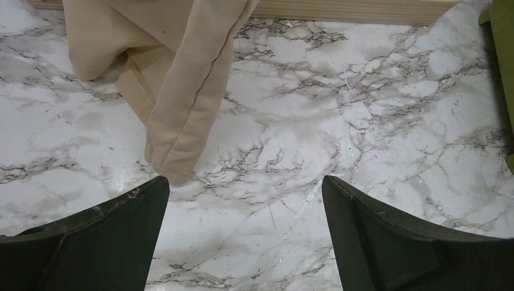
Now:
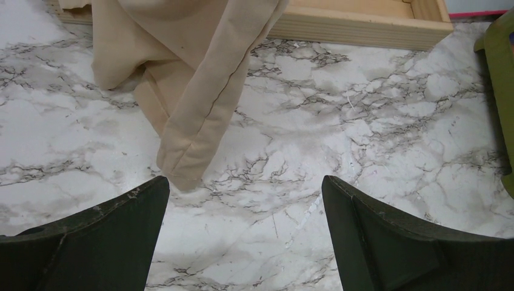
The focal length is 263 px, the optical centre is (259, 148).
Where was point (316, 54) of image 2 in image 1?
[311, 34]
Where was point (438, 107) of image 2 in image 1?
[440, 85]
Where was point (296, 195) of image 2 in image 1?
[293, 184]
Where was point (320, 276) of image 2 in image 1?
[320, 266]
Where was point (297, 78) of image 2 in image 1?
[292, 60]
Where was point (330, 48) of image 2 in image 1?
[326, 27]
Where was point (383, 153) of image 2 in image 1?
[384, 136]
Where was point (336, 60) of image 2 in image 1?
[332, 40]
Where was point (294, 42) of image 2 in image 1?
[287, 21]
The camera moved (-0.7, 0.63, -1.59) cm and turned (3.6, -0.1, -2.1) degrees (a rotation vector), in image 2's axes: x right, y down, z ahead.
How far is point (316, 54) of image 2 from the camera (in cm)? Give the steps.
Match in image 1: (311, 34)
Lens distortion: small
With the camera's turn undone = (311, 34) rotated by (-3.6, 0.1, 2.1) degrees = (314, 55)
Shift in x = 314 - 316 = -2 px, too small to triangulate
Depth by eye ≈ 40.7 cm
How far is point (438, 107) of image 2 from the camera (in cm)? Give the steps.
Match in image 1: (440, 85)
Lens distortion: small
With the camera's turn undone = (440, 85) rotated by (-3.6, 0.1, 2.1) degrees = (440, 109)
Shift in x = 440 - 438 = 2 px, too small to triangulate
Depth by eye ≈ 43.2 cm
